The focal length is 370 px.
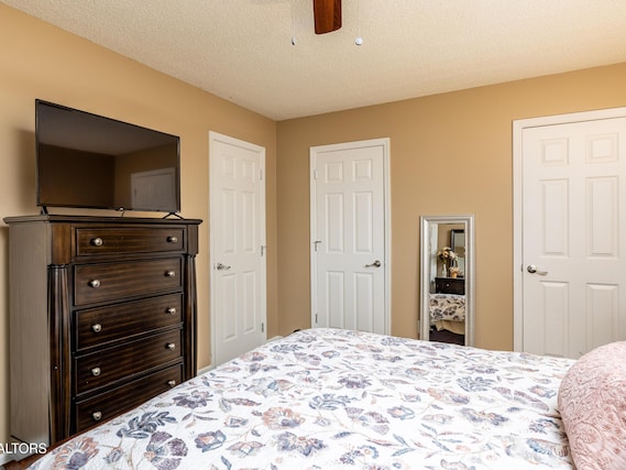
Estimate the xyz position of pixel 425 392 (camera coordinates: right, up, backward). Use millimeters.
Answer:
(419, -590, -1415)

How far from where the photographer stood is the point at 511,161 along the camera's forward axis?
323 cm

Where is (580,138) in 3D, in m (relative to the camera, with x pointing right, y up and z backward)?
(2.09, 0.76, -3.01)

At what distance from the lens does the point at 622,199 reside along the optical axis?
2.89 meters

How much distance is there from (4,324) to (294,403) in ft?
5.69

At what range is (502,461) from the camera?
0.99 metres

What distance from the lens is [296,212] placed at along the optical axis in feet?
13.7

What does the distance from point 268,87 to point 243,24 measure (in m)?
1.00

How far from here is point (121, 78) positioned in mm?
2614

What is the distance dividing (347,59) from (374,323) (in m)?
2.42

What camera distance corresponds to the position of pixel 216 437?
1082mm

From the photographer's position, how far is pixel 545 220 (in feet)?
10.3

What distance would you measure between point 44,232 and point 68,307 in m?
0.37

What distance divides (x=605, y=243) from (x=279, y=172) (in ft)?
9.99

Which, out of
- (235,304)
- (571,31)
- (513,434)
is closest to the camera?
(513,434)

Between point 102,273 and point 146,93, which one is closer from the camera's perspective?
point 102,273

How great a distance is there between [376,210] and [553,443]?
111 inches

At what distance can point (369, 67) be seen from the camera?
290 cm

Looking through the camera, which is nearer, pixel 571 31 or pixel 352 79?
pixel 571 31

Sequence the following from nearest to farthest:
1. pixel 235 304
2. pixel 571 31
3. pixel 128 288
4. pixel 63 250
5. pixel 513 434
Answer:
pixel 513 434
pixel 63 250
pixel 128 288
pixel 571 31
pixel 235 304

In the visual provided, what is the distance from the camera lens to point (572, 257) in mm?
3047

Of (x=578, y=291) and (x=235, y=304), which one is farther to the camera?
(x=235, y=304)

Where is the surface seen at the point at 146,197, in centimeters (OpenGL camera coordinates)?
(-111, 25, -244)
